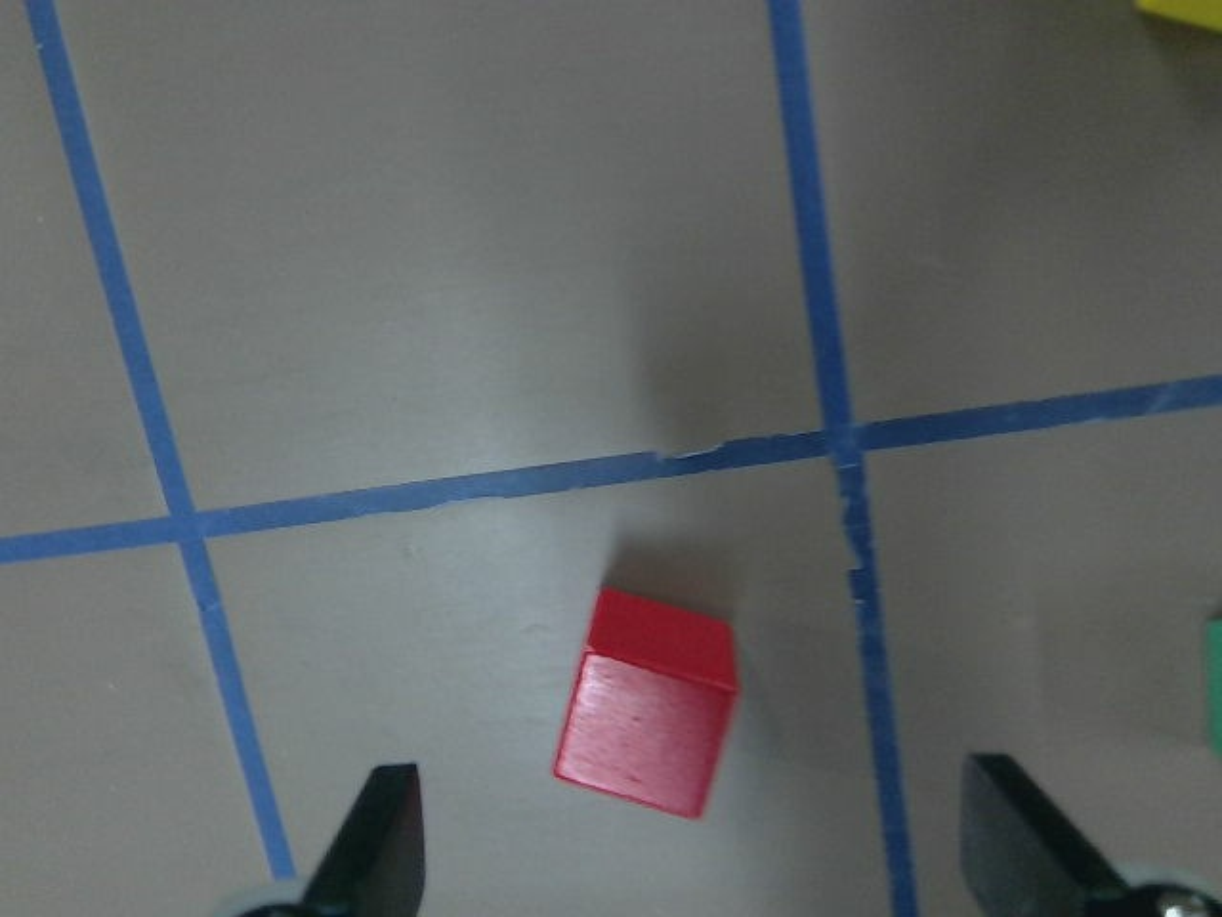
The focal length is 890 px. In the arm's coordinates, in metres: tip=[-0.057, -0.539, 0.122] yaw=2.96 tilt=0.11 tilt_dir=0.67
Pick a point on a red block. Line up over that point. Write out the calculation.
Red block: at (655, 688)
Where the gripper would land: (687, 561)
Offset right in the image ~ -0.009 m
Offset up in the image ~ -0.025 m
Image right, in the arm's axes = (cos(yaw), sin(yaw)) = (cos(2.96), sin(2.96)) = (-0.984, 0.181)
Image up, in the arm's axes = (-sin(yaw), cos(yaw)) = (-0.181, -0.984)
Move = offset right * image right + offset up * image up = -0.009 * (-0.984, 0.181) + (-0.025) * (-0.181, -0.984) = (0.013, 0.023) m
Target = tip + move = (-0.057, -0.539) + (0.013, 0.023) = (-0.044, -0.516) m
Length of the move = sqrt(0.013**2 + 0.023**2) = 0.026 m
Lined up before the move (within 0.02 m)? 0.026 >= 0.02, so no
